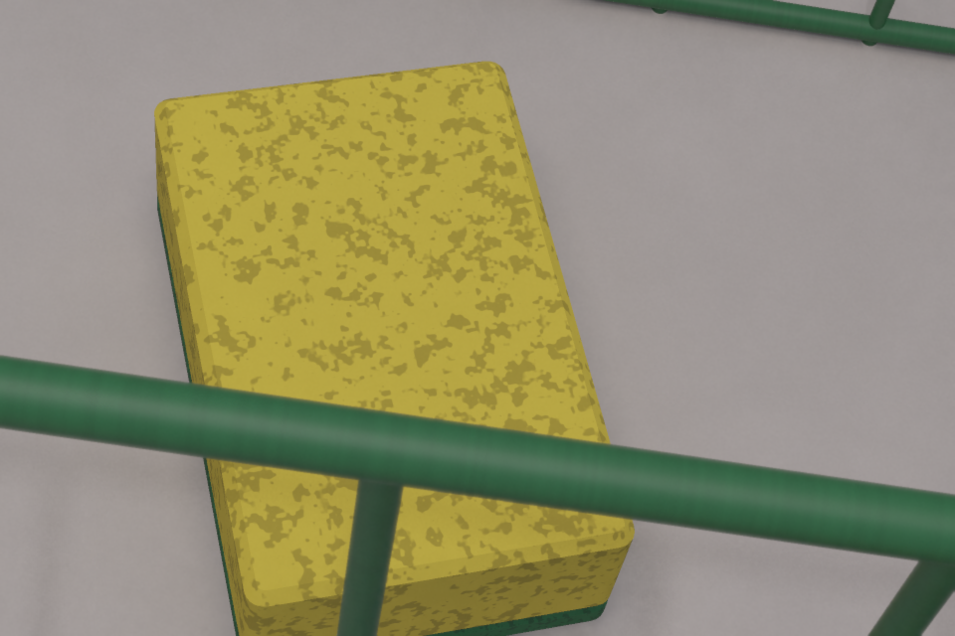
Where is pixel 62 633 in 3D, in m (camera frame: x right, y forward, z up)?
(-0.072, 0.382, -0.055)

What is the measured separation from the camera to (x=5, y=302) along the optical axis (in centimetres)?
41.4

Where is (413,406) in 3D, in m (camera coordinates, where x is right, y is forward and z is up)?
(-0.011, 0.372, -0.015)

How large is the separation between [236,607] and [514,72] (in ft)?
0.45

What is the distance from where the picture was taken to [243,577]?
1.165ft

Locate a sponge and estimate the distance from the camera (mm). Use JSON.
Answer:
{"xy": [384, 309], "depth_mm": 381}

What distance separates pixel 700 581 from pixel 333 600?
77mm

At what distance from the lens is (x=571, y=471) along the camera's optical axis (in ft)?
0.54

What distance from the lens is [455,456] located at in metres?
0.17

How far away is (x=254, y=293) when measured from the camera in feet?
1.25

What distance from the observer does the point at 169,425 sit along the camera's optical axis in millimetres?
165

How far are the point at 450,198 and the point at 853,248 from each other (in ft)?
0.30

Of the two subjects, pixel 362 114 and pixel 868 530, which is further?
pixel 362 114

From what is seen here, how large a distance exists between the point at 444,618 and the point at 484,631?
13 millimetres

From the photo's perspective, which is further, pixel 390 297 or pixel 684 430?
pixel 684 430

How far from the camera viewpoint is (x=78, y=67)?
17.42 inches

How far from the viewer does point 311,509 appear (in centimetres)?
36.1

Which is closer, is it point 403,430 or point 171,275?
point 403,430
